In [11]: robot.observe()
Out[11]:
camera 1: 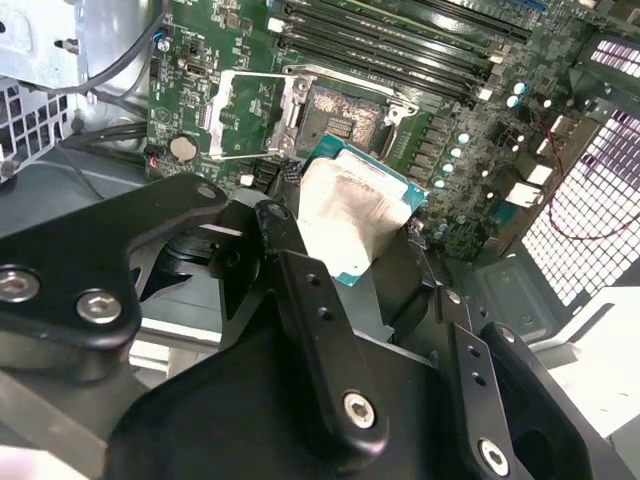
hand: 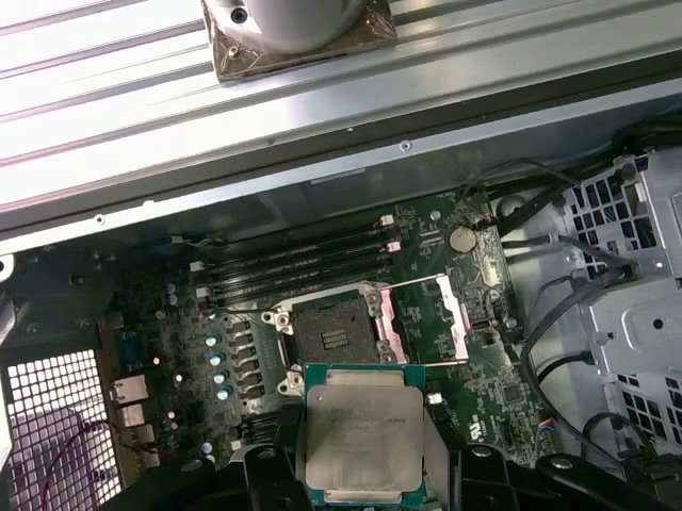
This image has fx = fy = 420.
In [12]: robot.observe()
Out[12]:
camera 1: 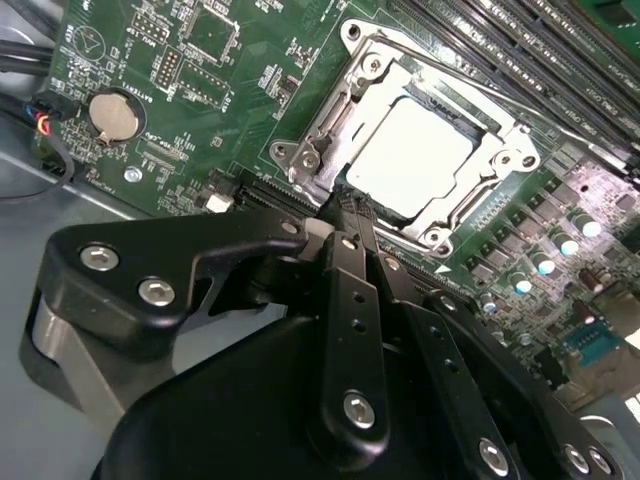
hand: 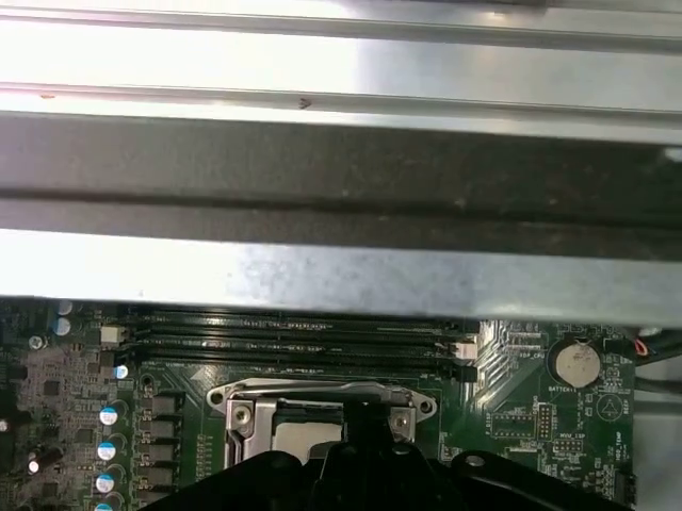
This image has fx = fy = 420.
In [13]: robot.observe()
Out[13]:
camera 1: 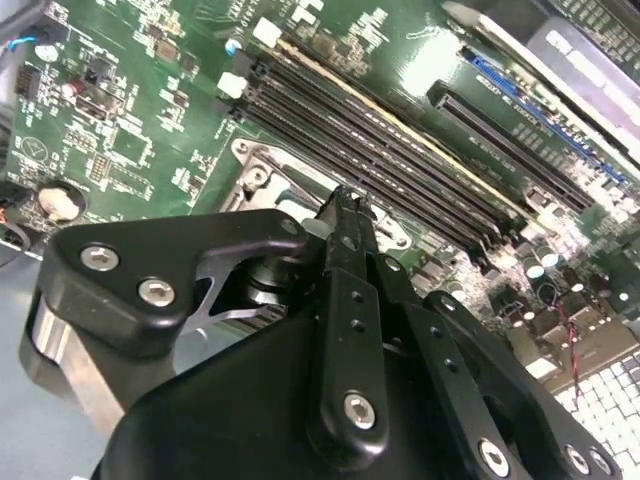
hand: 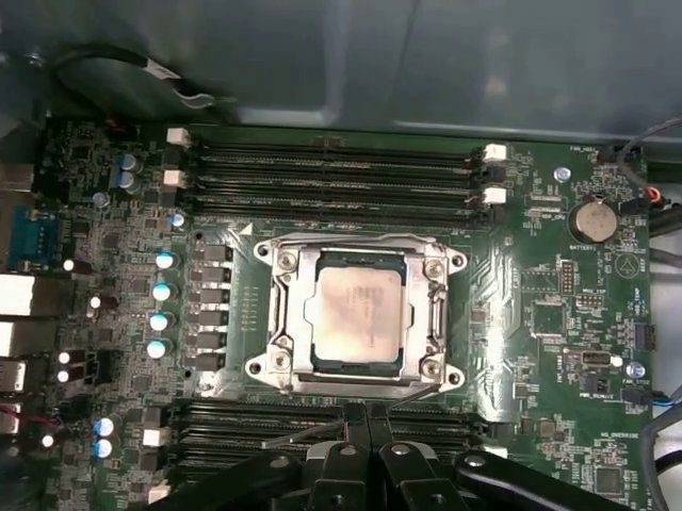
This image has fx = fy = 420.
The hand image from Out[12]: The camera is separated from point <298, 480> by 10 centimeters.
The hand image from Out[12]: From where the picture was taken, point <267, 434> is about 18 centimeters away.
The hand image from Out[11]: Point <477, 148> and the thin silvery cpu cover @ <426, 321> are 14 centimeters apart.
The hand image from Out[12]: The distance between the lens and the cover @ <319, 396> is 19 centimeters.
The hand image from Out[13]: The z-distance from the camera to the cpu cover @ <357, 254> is 20 centimeters.
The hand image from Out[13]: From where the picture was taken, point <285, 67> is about 17 centimeters away.
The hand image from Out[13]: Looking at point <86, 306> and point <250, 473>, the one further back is point <86, 306>.
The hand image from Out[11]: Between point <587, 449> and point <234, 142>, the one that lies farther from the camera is point <234, 142>.
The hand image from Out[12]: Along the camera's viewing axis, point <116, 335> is 17 centimeters out.
